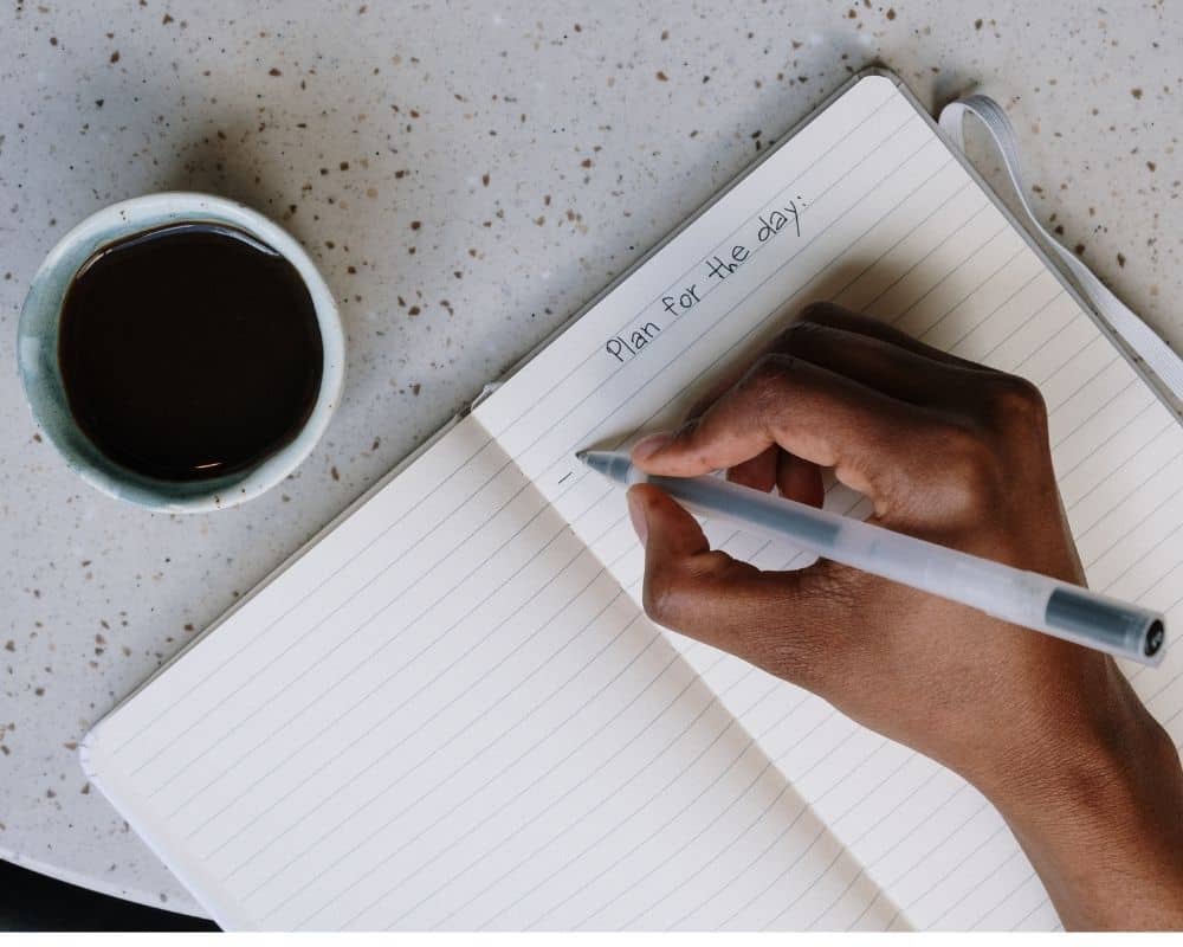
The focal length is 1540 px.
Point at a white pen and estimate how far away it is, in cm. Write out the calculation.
Position in the image: (911, 560)
Edges: (580, 456), (1162, 641)
Span in the image = sqrt((1162 - 580)^2 + (641 - 456)^2) = 611 px
Actual span: about 13.5 cm
Distance = focal length * actual span / span in the image = 1540 * 13.5 / 611 = 34.0 cm
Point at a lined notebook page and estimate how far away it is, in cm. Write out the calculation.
Position in the image: (459, 738)
Edges: (104, 720), (873, 891)
Span in the image = sqrt((873 - 104)^2 + (891 - 720)^2) = 788 px
Actual span: about 21.9 cm
Distance = focal length * actual span / span in the image = 1540 * 21.9 / 788 = 42.8 cm
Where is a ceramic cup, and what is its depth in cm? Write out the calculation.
Position in the image: (50, 372)
Edges: (71, 230), (263, 490)
Span in the image = sqrt((263 - 71)^2 + (490 - 230)^2) = 323 px
Actual span: about 7.9 cm
Distance = focal length * actual span / span in the image = 1540 * 7.9 / 323 = 37.7 cm
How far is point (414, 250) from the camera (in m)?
0.418
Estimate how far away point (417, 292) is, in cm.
41.9
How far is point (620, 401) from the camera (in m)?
0.416
